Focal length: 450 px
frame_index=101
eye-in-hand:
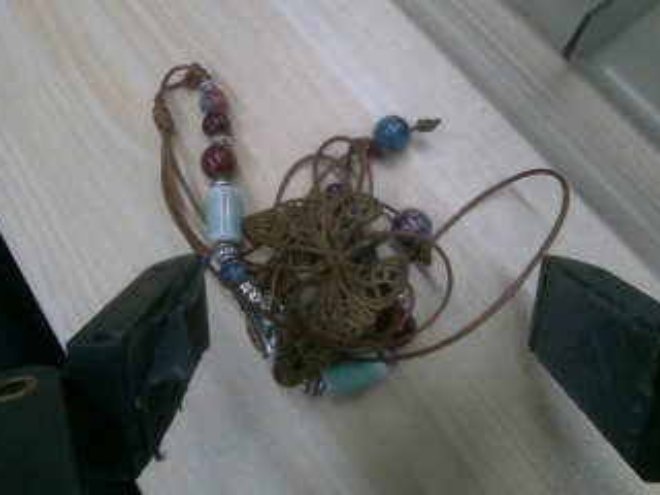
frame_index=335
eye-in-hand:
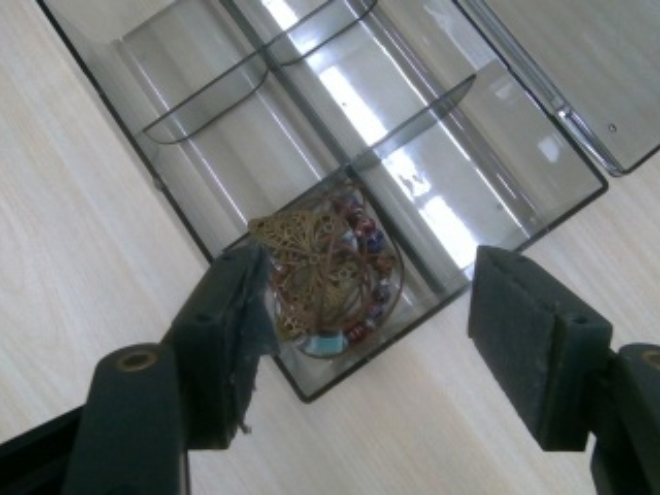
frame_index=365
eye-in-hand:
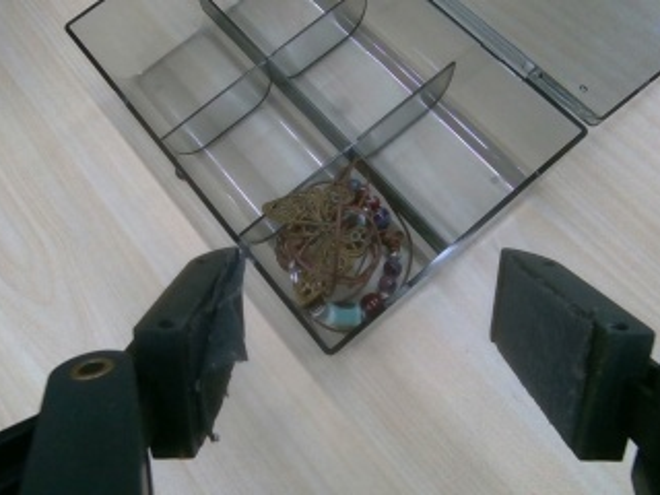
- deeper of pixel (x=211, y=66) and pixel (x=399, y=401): pixel (x=211, y=66)
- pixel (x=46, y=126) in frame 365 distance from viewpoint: 23.3 cm
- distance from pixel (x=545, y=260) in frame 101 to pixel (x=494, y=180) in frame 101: 3.6 cm
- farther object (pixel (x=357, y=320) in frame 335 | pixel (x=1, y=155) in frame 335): pixel (x=1, y=155) in frame 335
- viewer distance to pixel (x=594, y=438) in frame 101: 10.3 cm
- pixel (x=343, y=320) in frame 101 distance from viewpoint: 10.2 cm
